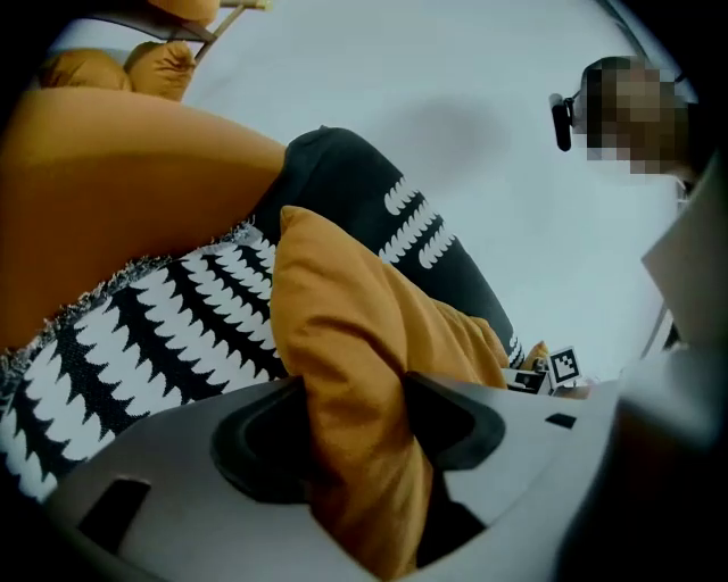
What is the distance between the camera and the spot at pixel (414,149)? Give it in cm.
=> 34.3
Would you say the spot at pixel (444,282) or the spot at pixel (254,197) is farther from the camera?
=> spot at pixel (444,282)
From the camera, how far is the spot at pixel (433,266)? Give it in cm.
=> 35.5
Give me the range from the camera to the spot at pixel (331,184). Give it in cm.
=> 28.2
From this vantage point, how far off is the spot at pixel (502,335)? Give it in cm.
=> 43.8
